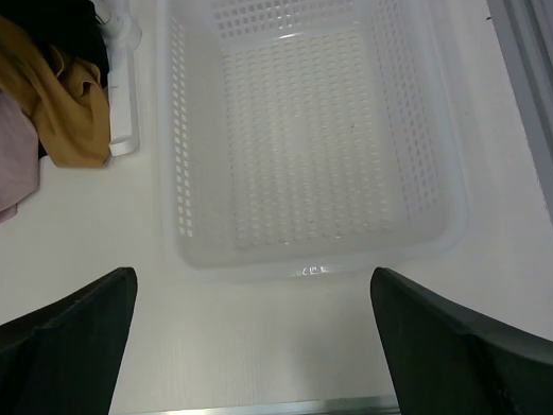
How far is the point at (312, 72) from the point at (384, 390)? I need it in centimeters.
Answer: 36.7 cm
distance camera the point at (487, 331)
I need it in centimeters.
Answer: 8.9 cm
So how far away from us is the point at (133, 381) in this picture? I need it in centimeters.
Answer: 44.8 cm
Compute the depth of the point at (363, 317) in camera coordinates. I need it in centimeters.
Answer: 43.5 cm
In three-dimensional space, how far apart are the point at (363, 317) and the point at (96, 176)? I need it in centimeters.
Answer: 36.8 cm
